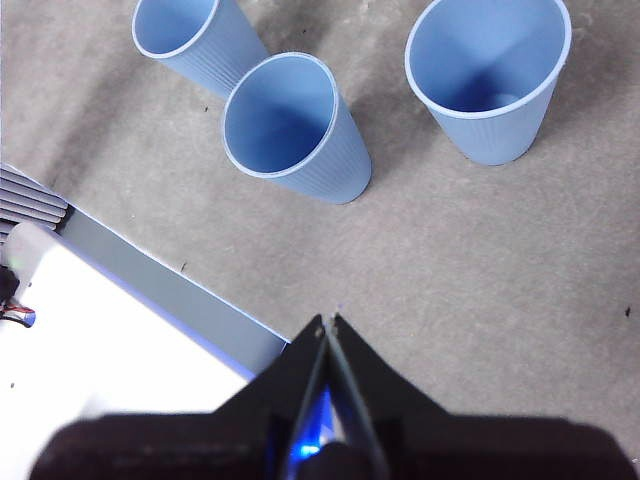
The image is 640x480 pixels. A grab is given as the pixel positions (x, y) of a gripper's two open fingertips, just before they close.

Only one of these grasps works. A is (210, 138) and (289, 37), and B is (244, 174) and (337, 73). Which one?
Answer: B

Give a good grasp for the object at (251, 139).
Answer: [[250, 181], [340, 77]]

